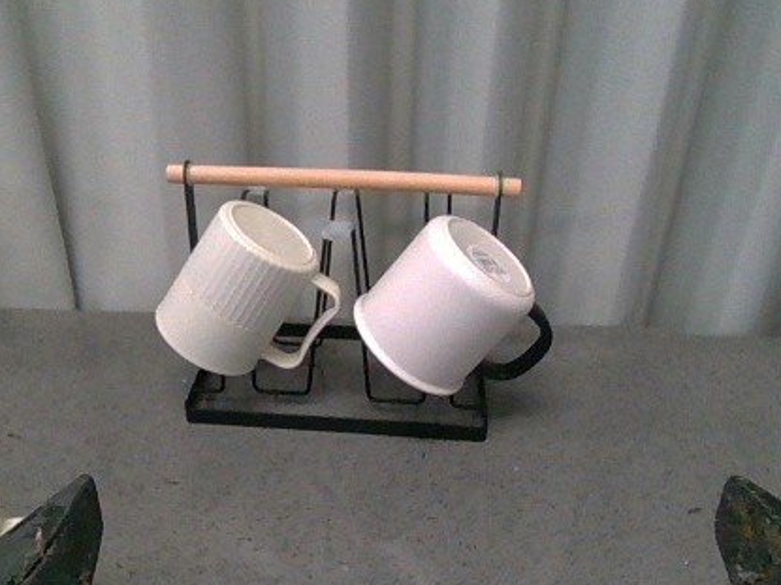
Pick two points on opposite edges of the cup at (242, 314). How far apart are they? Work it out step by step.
Actual span ≈ 11.5 cm
Edge pixels: (208, 369), (297, 229)
Span in the image = √((297 - 208)² + (369 - 229)²) = 166 px
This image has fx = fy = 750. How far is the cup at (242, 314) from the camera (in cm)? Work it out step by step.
Depth = focal length · actual span / span in the image = 750 · 11.5 / 166 = 52.0 cm
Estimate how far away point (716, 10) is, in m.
0.59
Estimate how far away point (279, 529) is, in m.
0.47
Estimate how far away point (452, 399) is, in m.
0.58
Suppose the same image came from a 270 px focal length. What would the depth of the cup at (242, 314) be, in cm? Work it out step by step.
Depth = focal length · actual span / span in the image = 270 · 11.5 / 166 = 18.7 cm
